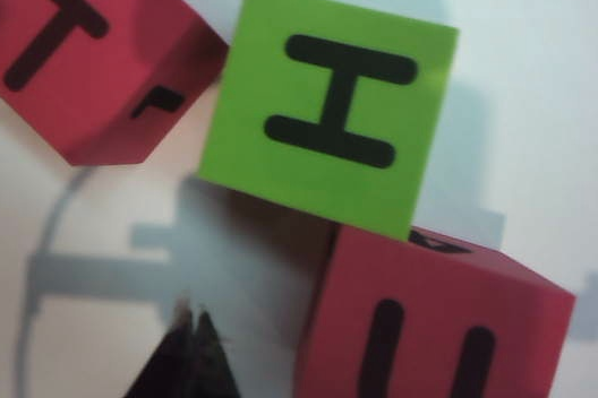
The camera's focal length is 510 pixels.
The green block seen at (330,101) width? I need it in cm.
5.0 centimeters
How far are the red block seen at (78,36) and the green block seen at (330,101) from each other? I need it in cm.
6.5 centimeters
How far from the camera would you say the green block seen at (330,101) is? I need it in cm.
12.0 centimeters
